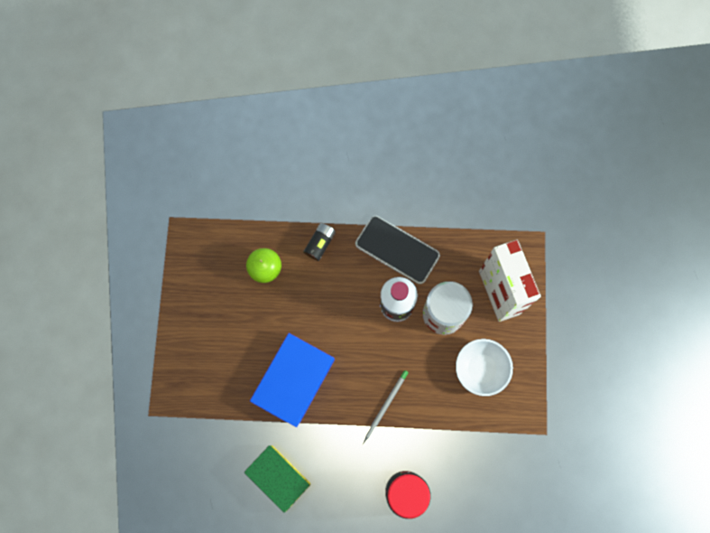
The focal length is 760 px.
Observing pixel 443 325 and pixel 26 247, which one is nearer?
pixel 443 325

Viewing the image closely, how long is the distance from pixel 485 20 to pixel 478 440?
56.69 inches

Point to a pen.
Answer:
(385, 406)

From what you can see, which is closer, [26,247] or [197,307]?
[197,307]

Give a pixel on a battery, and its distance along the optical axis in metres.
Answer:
(319,242), 1.353 metres

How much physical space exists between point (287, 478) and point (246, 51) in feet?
4.718

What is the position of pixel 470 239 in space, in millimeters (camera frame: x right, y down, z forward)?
(210, -48, 1382)

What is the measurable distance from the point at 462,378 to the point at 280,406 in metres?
0.315

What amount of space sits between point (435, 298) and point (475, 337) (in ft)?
0.474

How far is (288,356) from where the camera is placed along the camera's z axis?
1.311 metres

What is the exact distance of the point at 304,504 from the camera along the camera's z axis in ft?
4.218

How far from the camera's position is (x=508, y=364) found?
1.307 m

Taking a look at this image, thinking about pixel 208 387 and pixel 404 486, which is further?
pixel 208 387

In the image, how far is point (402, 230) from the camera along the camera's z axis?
1.382 metres

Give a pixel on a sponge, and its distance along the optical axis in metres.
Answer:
(277, 478), 1.265 metres

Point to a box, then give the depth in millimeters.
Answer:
[292, 379], 1302 millimeters

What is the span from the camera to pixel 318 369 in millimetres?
1305

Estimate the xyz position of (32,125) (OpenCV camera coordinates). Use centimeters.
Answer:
(-94.9, -41.6, 223.9)

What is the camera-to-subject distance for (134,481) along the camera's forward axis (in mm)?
1300

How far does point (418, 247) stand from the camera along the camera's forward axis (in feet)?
4.503

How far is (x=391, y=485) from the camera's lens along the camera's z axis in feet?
3.894
